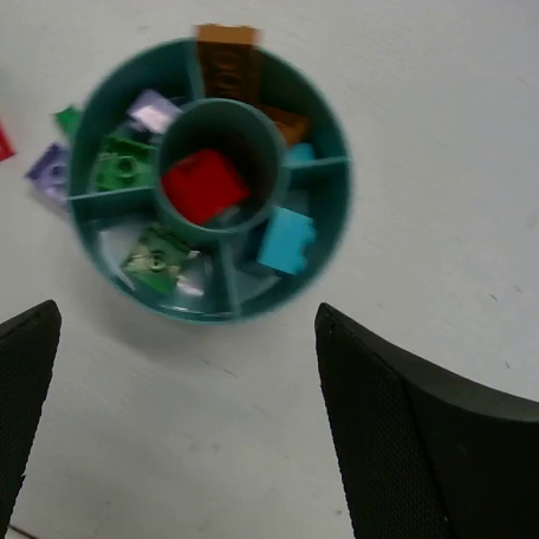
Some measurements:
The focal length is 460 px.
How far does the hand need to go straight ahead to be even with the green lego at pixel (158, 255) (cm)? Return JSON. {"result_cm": 9.9}
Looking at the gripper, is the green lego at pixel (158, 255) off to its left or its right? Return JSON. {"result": "left"}
